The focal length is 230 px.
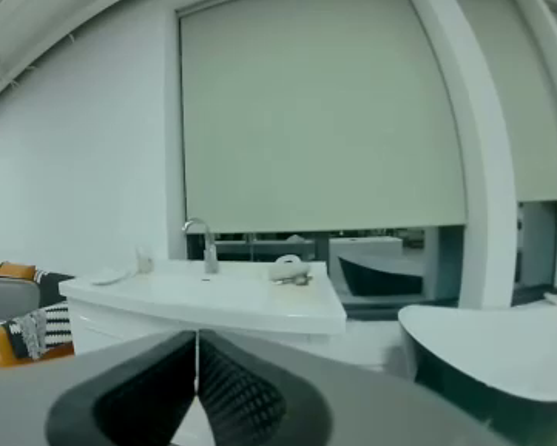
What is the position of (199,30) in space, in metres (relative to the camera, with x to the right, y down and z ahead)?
(-0.433, -1.292, 1.205)

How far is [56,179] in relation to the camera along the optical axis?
44.99 inches

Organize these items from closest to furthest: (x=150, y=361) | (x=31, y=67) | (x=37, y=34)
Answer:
(x=150, y=361) < (x=37, y=34) < (x=31, y=67)

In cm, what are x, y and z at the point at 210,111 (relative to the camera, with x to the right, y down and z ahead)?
(-36.7, -65.5, 123.2)

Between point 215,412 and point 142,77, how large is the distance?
1563 millimetres

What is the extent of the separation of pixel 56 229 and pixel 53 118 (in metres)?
0.911

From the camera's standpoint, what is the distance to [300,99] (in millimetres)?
1200

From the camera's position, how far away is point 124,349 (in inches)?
2.85

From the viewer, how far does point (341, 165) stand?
47.60 inches

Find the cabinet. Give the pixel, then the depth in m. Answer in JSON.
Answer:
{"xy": [213, 309], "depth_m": 0.593}

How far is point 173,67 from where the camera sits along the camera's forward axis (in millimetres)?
1155

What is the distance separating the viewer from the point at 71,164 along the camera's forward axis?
112.8 centimetres

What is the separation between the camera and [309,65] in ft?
3.889

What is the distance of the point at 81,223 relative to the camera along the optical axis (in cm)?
113.7

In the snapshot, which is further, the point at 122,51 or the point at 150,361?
the point at 122,51

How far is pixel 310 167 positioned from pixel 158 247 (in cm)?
90.8

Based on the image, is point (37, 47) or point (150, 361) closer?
point (150, 361)

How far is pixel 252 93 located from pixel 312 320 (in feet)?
3.860
